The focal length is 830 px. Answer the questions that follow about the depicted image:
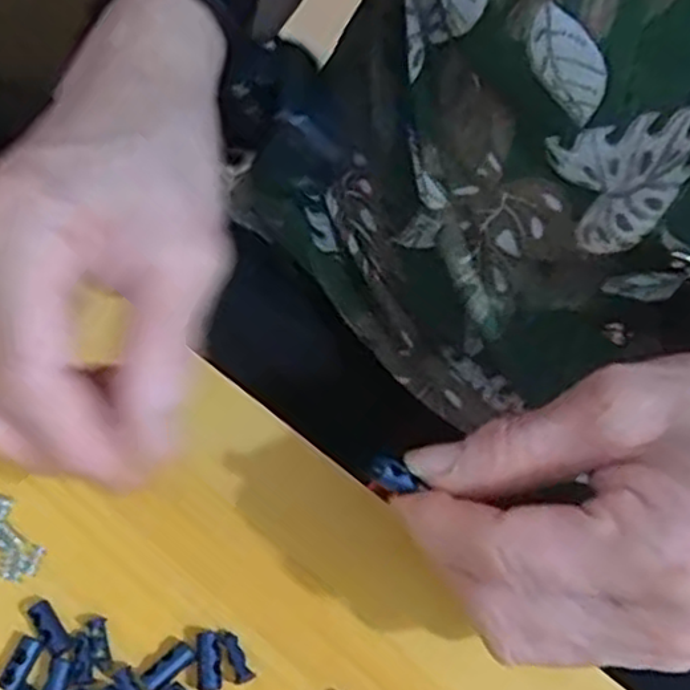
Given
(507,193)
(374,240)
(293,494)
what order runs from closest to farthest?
(293,494)
(507,193)
(374,240)

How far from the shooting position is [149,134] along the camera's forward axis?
0.222 metres

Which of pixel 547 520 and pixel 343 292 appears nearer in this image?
pixel 547 520

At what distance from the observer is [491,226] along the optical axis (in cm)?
34.2

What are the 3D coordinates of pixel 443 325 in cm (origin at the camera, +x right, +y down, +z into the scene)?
(4.4, -0.7, 38.8)

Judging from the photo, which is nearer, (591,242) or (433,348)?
(591,242)

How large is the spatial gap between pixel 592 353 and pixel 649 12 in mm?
141

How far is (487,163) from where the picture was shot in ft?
1.104

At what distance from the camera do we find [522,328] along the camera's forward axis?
1.180 ft

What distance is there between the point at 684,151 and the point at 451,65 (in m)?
0.104

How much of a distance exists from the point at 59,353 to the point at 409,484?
3.99 inches

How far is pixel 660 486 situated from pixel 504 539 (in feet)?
0.120

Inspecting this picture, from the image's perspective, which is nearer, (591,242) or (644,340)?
(591,242)

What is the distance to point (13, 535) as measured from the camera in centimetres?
27.1

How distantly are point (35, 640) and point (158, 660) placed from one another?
41mm

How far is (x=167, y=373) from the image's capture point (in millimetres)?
230

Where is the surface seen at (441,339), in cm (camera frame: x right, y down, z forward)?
(4.3, -0.1, 38.9)

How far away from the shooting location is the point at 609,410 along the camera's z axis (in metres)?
0.212

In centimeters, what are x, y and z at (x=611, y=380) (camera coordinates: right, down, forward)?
(6.6, 1.0, 21.7)

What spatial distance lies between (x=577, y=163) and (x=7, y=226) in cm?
19.6

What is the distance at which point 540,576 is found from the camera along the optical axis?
0.200 m

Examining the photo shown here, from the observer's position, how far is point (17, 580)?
0.266 metres

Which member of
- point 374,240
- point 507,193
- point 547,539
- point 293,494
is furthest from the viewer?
point 374,240
